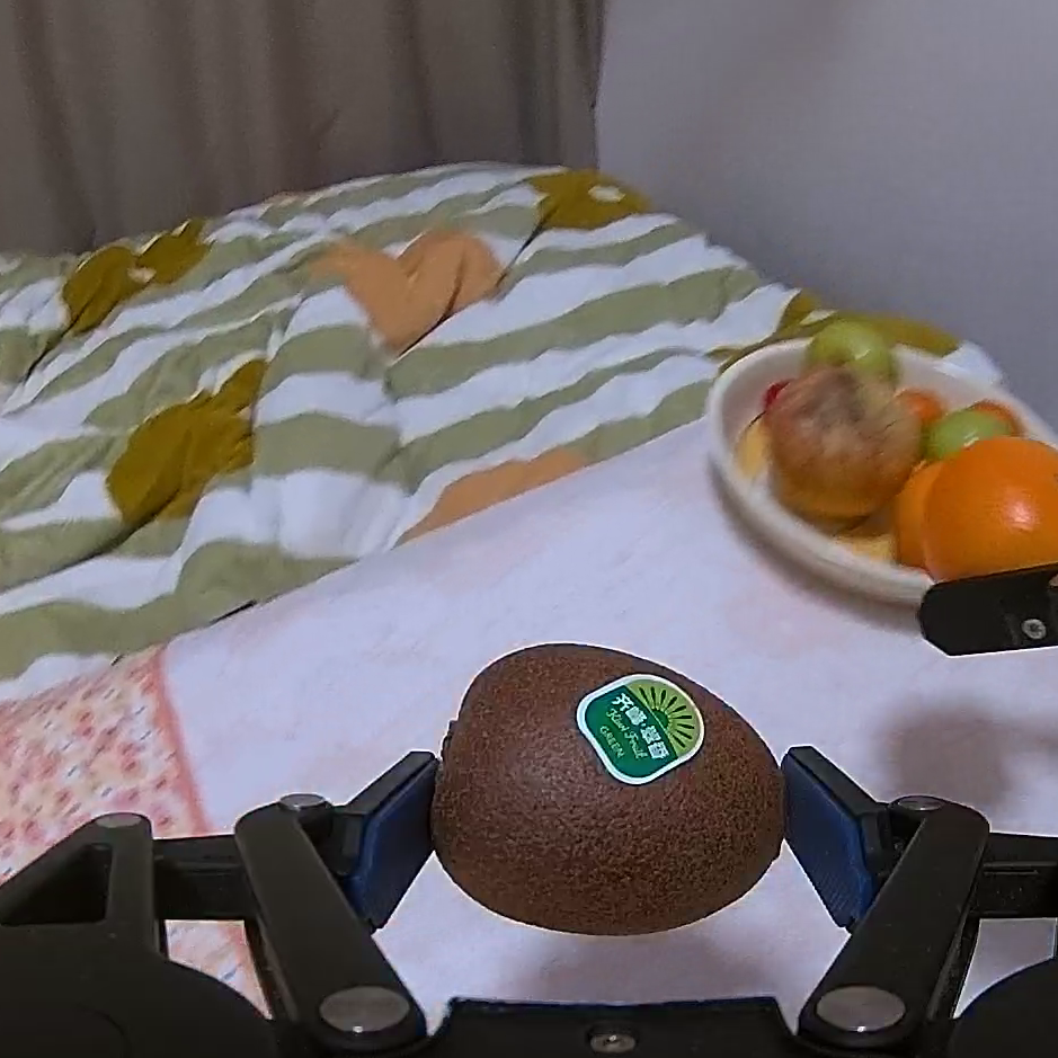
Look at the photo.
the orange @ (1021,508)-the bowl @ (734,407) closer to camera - the orange
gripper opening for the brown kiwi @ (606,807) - 2 inches
